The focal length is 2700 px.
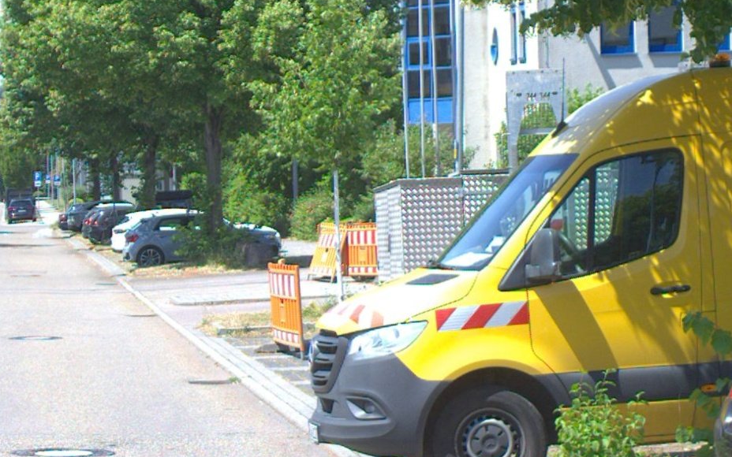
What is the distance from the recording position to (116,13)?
6470 cm

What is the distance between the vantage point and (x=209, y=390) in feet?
91.5

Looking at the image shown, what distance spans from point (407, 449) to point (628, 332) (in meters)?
1.52

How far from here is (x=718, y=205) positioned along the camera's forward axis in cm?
1673

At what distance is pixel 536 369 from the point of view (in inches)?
651

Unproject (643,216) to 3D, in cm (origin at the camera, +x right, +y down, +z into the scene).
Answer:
(171, -7, 1680)

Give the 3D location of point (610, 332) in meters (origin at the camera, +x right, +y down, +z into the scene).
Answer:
(1.49, 0.63, 16.62)

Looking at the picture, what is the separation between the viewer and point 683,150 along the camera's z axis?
1677cm

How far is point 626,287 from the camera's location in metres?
16.6

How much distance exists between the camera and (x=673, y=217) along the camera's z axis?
18.4m

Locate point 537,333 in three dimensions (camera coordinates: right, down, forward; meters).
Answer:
(1.05, 0.64, 16.58)

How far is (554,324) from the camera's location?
16567 mm

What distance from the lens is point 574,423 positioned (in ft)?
54.9

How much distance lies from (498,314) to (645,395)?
3.43 feet

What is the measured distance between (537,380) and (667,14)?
2.52m
